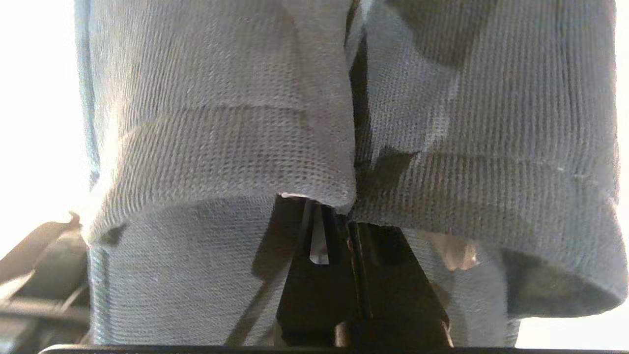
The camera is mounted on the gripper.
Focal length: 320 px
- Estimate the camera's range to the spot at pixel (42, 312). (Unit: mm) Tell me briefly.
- Maybe 351 millimetres.
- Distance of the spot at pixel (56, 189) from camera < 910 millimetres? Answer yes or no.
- Yes
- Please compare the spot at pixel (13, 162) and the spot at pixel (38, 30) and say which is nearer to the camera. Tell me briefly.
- Should be the spot at pixel (38, 30).
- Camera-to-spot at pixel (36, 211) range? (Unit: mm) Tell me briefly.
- It's roughly 481 millimetres from the lens.
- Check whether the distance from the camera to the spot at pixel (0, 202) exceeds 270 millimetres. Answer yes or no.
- Yes
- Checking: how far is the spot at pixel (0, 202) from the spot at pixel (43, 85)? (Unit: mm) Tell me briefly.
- I get 224 millimetres.
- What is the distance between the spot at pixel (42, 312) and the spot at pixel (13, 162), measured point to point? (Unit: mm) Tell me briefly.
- I'd say 233 millimetres.
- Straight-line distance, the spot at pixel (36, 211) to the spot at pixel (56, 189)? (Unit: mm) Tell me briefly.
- Just about 61 millimetres.
